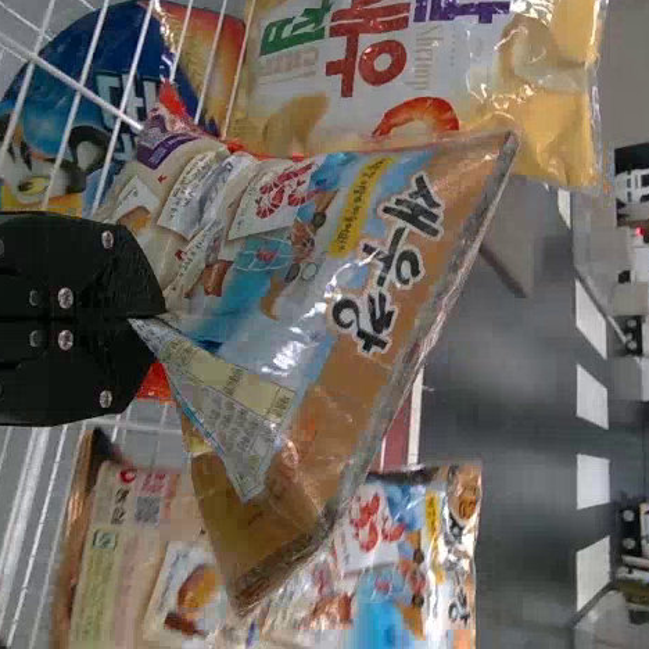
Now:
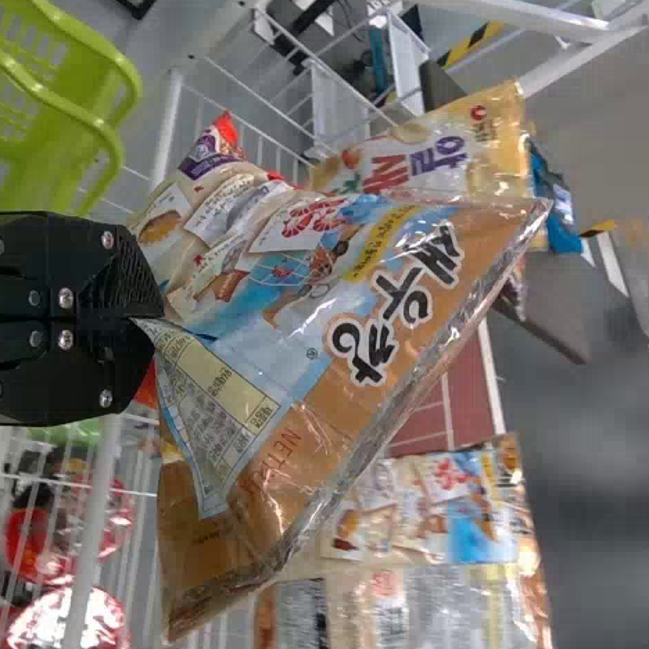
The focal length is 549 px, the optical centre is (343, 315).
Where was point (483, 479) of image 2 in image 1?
[423, 536]
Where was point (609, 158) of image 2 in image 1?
[608, 78]
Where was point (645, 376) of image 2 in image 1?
[564, 308]
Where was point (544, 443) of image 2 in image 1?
[457, 356]
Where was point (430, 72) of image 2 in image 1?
out of view
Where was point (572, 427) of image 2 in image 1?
[486, 345]
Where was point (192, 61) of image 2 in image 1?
out of view
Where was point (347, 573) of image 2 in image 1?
out of view
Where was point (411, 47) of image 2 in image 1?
out of view
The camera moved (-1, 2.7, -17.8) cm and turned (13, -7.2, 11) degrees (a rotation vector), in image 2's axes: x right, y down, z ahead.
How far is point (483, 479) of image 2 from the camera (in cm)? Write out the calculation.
Match in image 1: (423, 536)
Lens distortion: small
Corrected for the turn = (423, 536) rotated by (-13, 7.2, -11) degrees = (572, 678)
Parallax in y = 678 - 479 = 199 px
Pixels from centre = 678 - 315 = 363 px
Depth = (focal length * move down - pixels from centre * move ahead) / parallax = (549 * 2.7 - 363 * (-17.8)) / 199 = (1482.3 - (-6461.4)) / 199 = 7943.7 / 199 = 39.9 cm
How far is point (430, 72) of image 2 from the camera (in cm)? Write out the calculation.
Match in image 1: out of view, so can't triangulate
Estimated depth ≈ 153.6 cm
